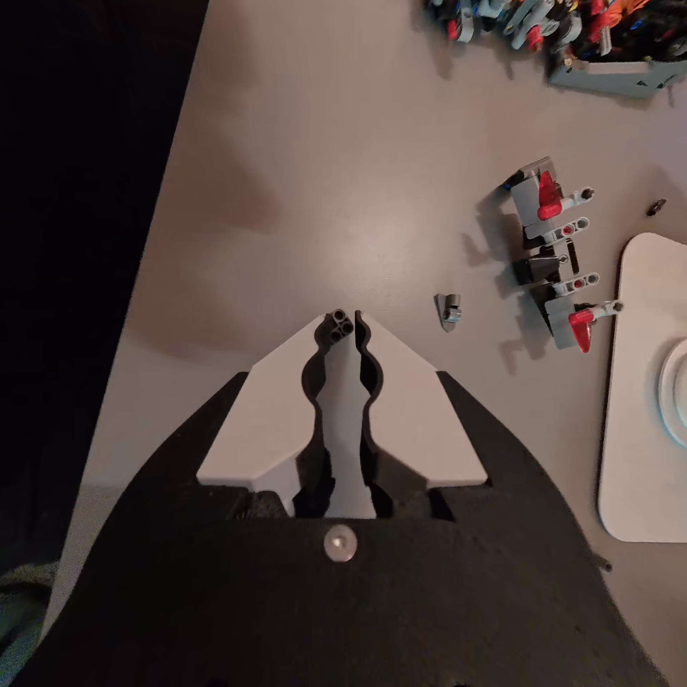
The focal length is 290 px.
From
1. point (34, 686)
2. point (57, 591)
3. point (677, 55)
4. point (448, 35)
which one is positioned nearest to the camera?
point (34, 686)

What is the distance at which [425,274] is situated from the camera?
176 mm

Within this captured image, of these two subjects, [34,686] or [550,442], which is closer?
[34,686]

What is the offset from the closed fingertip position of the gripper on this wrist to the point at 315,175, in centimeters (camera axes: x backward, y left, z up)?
(-0.9, 1.6, 7.9)

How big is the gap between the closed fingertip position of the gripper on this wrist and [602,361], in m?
0.197

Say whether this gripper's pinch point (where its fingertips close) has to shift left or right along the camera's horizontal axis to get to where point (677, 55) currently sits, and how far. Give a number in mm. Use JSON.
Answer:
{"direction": "right", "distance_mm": 242}

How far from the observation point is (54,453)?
0.131 metres

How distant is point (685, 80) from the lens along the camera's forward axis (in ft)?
0.785

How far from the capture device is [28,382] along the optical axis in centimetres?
12.7

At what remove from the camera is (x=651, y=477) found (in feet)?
0.696

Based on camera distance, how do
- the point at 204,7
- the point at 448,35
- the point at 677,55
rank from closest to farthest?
the point at 204,7
the point at 448,35
the point at 677,55

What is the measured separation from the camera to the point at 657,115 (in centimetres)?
23.0

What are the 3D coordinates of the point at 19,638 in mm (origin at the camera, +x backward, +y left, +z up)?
(-685, 771, -701)

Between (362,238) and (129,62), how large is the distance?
0.141m

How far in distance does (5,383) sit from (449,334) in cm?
21.9

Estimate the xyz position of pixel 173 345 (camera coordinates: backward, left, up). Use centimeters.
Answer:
(-14.0, 8.3, -0.1)

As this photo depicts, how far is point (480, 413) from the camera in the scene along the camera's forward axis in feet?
0.262

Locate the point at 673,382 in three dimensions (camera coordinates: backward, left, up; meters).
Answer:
(-0.214, -0.245, -0.029)

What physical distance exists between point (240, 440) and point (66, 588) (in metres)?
0.138

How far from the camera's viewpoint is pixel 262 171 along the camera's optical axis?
0.154 meters

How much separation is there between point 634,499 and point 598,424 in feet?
0.201

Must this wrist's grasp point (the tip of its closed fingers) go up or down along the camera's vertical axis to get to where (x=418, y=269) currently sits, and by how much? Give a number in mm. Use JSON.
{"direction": "up", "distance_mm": 30}

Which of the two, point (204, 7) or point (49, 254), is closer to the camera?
point (49, 254)

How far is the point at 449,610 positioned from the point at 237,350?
131mm

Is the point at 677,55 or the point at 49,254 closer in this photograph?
the point at 49,254

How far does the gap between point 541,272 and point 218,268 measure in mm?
184

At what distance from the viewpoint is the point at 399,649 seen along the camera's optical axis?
3.9 centimetres
